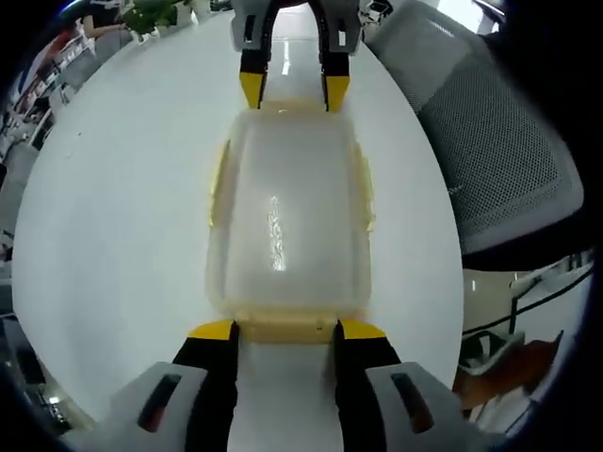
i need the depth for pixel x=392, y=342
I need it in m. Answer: Pixel x=392, y=342 sits 0.120 m from the camera.
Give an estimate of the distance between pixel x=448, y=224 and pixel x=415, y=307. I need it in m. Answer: Pixel x=415, y=307 lies at a distance from pixel x=448, y=224 of about 0.085 m.
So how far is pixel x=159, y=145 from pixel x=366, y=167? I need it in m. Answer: A straight line from pixel x=159, y=145 to pixel x=366, y=167 would be 0.215 m long.
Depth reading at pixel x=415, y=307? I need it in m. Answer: Looking through the camera, pixel x=415, y=307 is about 0.128 m away.
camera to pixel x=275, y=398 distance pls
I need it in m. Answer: The camera's distance to pixel x=275, y=398 comes out to 0.107 m.
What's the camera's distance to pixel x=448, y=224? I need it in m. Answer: From the lens, pixel x=448, y=224 is about 0.148 m away.
